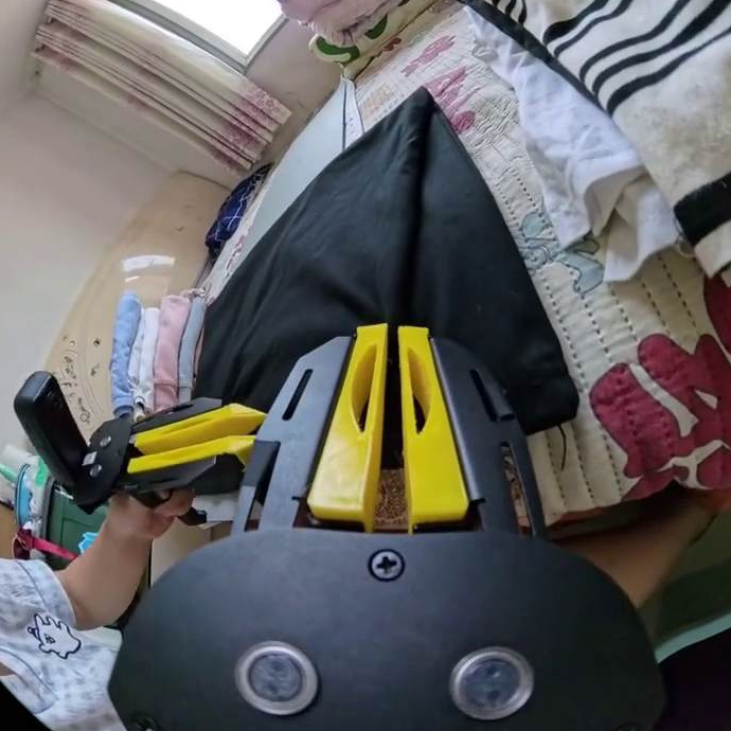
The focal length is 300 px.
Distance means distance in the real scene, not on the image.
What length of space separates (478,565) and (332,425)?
0.05 metres

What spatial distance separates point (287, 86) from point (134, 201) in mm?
1480

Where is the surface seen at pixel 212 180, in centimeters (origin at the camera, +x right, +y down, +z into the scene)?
(-139.2, -159.4, 213.9)

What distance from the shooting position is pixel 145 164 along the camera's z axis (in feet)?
6.01

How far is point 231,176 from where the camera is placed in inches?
82.65

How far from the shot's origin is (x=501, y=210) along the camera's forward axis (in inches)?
7.39

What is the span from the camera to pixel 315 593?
0.146 ft

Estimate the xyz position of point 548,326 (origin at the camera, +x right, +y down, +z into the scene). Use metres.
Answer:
(0.101, -0.020, 0.145)

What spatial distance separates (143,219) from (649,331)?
2.70m

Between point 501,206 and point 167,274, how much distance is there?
7.316 ft

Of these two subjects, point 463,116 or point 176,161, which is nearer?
point 463,116

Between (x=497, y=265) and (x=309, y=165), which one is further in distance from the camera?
(x=309, y=165)

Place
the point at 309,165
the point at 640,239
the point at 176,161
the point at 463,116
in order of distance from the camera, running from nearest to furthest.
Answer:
1. the point at 640,239
2. the point at 463,116
3. the point at 309,165
4. the point at 176,161

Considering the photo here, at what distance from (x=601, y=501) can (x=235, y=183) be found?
290.0 cm

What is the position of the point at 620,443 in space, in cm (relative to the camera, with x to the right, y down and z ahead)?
(12.4, 4.2, 11.2)

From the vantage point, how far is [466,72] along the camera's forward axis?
0.28m

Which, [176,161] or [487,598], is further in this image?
[176,161]

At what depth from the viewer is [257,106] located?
1539 millimetres

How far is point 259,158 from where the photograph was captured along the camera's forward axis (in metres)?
1.96

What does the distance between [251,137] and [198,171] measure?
655 millimetres

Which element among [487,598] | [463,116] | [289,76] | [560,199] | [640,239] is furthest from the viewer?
[289,76]

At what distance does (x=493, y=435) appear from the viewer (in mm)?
74

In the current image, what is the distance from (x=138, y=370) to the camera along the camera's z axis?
0.71m
